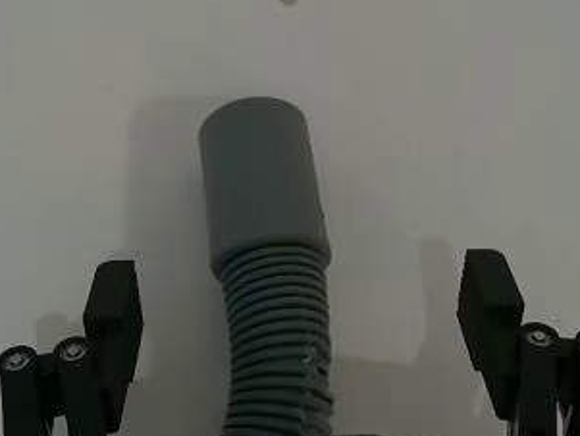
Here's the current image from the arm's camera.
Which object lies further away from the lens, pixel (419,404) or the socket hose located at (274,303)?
pixel (419,404)
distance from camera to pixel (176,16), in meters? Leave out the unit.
0.249
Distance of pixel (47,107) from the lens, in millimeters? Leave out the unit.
226
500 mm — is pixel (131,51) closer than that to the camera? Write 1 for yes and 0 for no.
1
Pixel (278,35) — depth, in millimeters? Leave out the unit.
250
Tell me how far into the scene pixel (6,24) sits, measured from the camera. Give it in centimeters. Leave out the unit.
23.8
